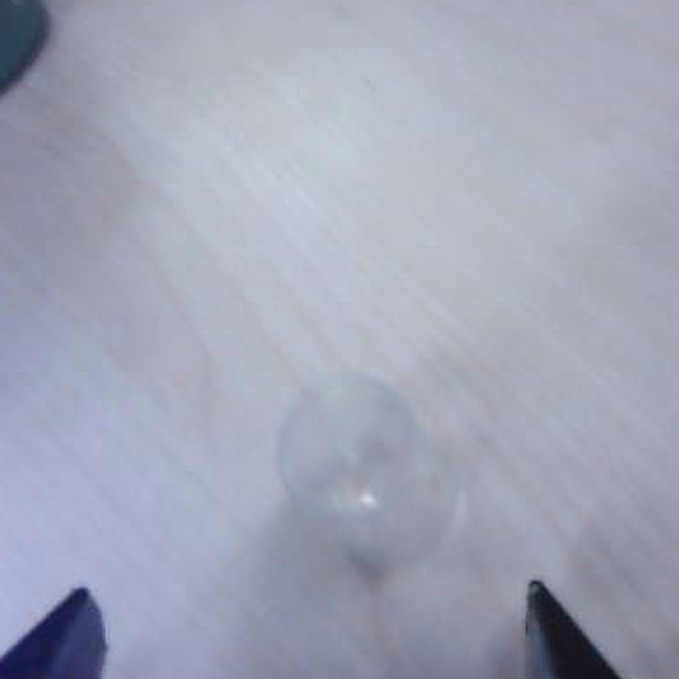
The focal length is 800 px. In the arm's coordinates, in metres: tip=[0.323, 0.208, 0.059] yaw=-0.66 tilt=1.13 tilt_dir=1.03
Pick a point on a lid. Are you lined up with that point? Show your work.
Lid: at (367, 470)
Spot straight below the gripper: (382, 638)
Error right in the image: about -0.003 m
Error up in the image: about 0.025 m
Image right, in the arm's axes = (cos(yaw), sin(yaw)) = (cos(-0.66), sin(-0.66)) = (0.790, -0.613)
Image up, in the arm's axes = (-sin(yaw), cos(yaw)) = (0.613, 0.790)
Move = error right * image right + error up * image up = -0.003 * (0.790, -0.613) + 0.025 * (0.613, 0.790) = (0.013, 0.022) m
Target = tip + move = (0.323, 0.208) + (0.013, 0.022) = (0.336, 0.230) m
Length of the move = sqrt(0.013^2 + 0.022^2) = 0.026 m
Lined up (within 0.02 m)? 0.026 >= 0.02, so no
